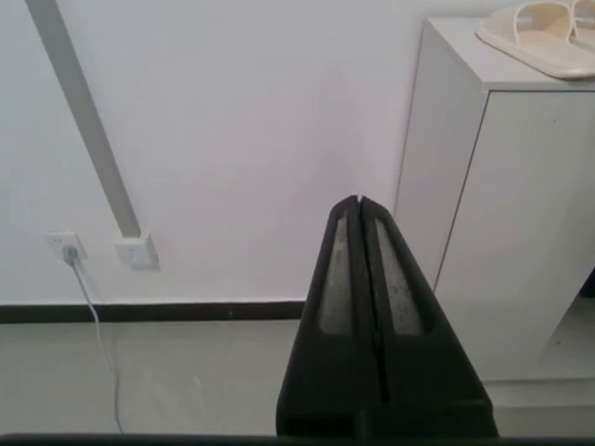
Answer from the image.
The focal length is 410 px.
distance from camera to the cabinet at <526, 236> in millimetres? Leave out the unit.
436
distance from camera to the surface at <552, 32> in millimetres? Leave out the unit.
386
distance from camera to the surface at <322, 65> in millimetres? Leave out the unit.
548
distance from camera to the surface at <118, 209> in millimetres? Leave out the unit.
674
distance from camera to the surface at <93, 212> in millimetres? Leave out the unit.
694
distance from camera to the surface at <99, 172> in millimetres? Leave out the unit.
631
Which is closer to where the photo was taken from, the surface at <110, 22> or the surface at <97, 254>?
surface at <110, 22>
